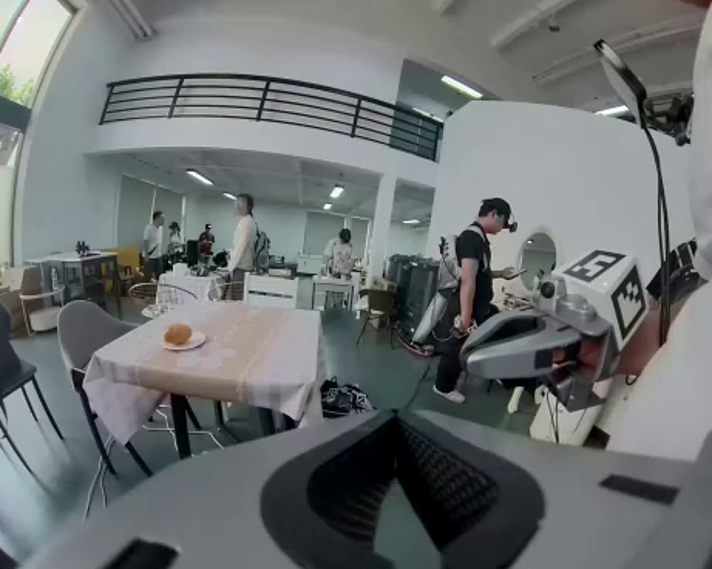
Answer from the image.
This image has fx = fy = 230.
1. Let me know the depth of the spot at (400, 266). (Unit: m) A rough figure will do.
Approximately 3.17 m.
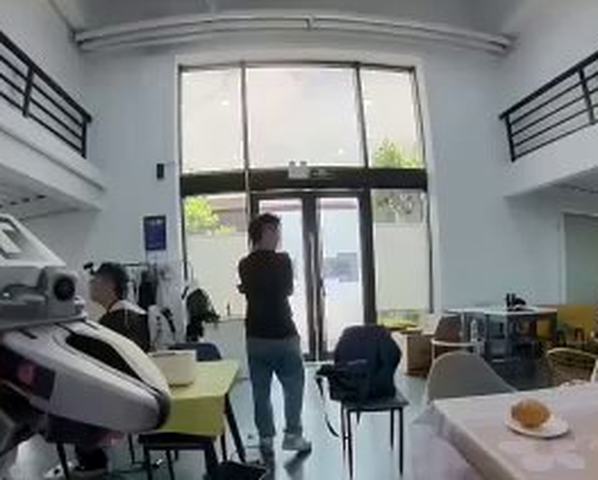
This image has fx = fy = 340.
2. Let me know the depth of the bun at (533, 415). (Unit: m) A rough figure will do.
Approximately 0.61 m.
